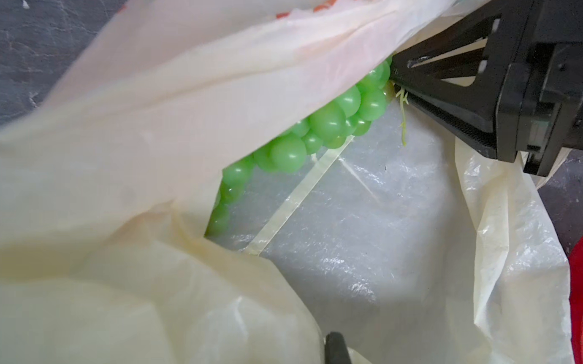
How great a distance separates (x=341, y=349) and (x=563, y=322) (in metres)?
0.158

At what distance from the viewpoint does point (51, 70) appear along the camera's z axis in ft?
0.549

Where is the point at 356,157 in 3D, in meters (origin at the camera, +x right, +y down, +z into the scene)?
(0.048, -0.017, 0.201)

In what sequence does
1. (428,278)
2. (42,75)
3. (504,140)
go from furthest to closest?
1. (428,278)
2. (42,75)
3. (504,140)

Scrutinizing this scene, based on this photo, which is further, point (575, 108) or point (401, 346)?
point (401, 346)

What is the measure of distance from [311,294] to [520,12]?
169 millimetres

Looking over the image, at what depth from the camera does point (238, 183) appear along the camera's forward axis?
0.500 feet

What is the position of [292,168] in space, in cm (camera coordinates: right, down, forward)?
(0.2, -0.7, 15.1)

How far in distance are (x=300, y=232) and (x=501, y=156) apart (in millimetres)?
122

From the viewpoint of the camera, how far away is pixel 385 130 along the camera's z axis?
0.699 ft

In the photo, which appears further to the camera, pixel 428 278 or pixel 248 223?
pixel 428 278

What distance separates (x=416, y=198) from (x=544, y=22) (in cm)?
12.1

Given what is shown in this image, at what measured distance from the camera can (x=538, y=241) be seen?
0.160 meters

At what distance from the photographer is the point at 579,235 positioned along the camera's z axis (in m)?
0.252

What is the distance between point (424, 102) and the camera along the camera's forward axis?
0.170 metres

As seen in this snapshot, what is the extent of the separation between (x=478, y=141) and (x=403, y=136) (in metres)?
0.069

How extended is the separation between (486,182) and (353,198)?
9.9 centimetres

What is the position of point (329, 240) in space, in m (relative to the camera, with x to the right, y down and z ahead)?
(0.025, 0.035, 0.180)

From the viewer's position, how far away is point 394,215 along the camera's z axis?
19.7 centimetres

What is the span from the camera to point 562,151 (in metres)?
0.131

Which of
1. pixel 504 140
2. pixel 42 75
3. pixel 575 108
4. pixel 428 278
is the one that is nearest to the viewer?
pixel 575 108

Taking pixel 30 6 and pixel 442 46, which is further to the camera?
pixel 30 6

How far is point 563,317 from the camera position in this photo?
142 millimetres
